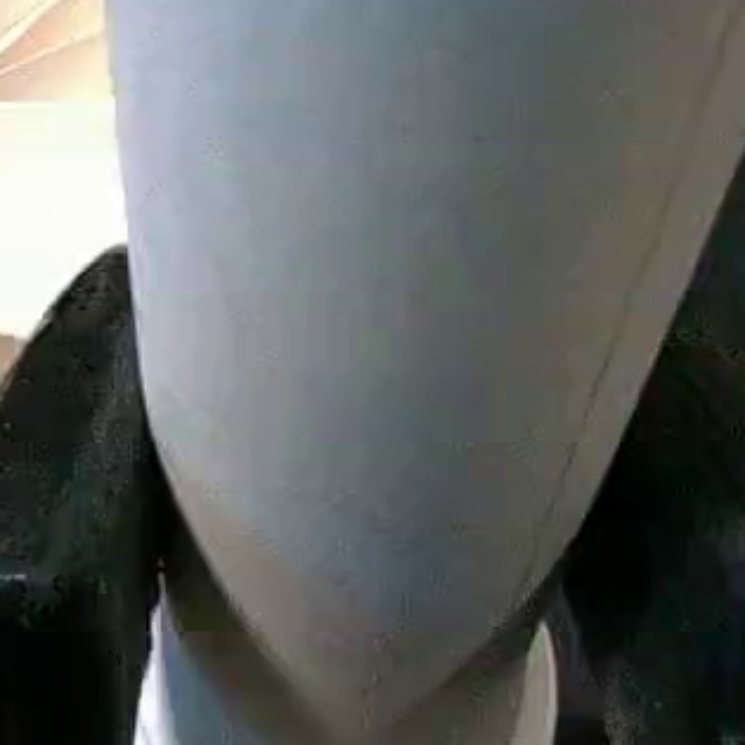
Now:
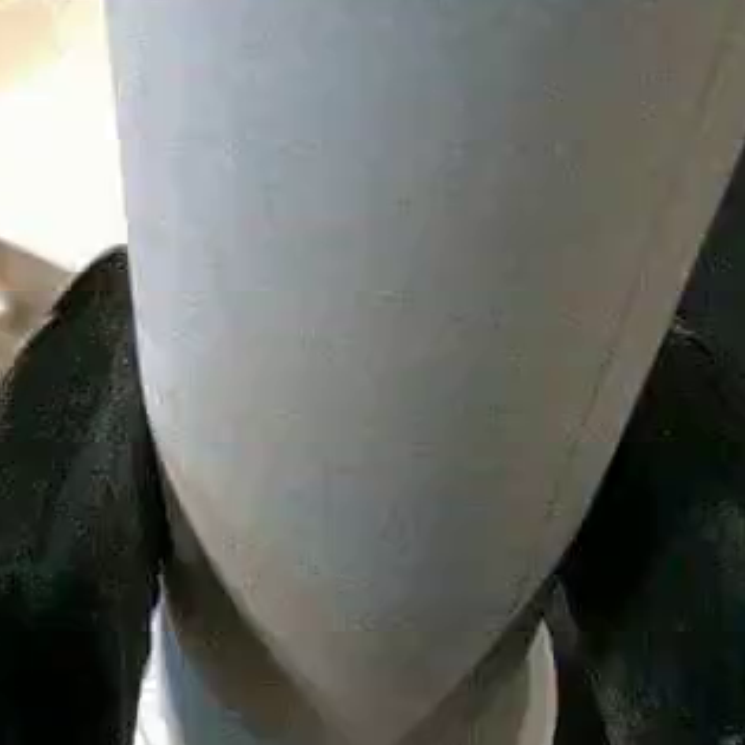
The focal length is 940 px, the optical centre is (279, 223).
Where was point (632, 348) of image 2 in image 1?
on the gripper
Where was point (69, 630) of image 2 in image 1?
on the gripper
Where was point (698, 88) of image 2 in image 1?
on the gripper
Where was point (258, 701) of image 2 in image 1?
on the gripper
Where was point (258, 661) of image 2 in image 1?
on the gripper
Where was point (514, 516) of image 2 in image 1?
on the gripper
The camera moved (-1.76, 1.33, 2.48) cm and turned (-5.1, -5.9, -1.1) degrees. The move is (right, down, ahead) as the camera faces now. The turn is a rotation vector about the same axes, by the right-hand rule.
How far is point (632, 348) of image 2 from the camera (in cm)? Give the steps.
In image 1: it moves with the camera, so can't triangulate
Depth by eye ≈ 6.2 cm
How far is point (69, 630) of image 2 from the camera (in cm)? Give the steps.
In image 1: it moves with the camera, so can't triangulate
Depth by eye ≈ 6.0 cm
